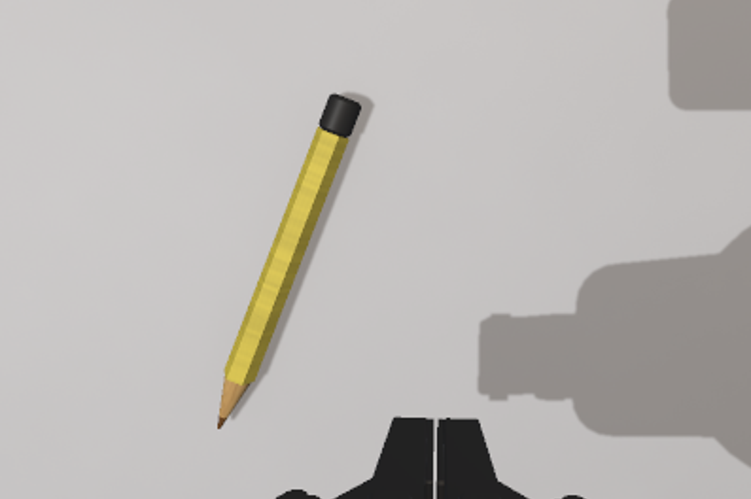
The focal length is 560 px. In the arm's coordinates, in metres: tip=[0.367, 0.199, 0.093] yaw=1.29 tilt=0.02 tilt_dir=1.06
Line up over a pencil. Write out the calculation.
Pencil: at (288, 248)
Where the gripper would land: (434, 365)
Offset right in the picture ≈ -0.039 m
Offset up in the picture ≈ 0.035 m
Picture right, in the arm's axes = (cos(yaw), sin(yaw)) = (cos(1.29), sin(1.29)) = (0.277, 0.961)
Picture up, in the arm's axes = (-sin(yaw), cos(yaw)) = (-0.961, 0.277)
Move = offset right * picture right + offset up * picture up = -0.039 * (0.277, 0.961) + 0.035 * (-0.961, 0.277) = (-0.044, -0.028) m
New position = tip + move = (0.367, 0.199) + (-0.044, -0.028) = (0.323, 0.171) m
Distance to move = sqrt((-0.044)^2 + (-0.028)^2) = 0.052 m
Lined up before the move (within 0.02 m)? 0.052 >= 0.02, so no
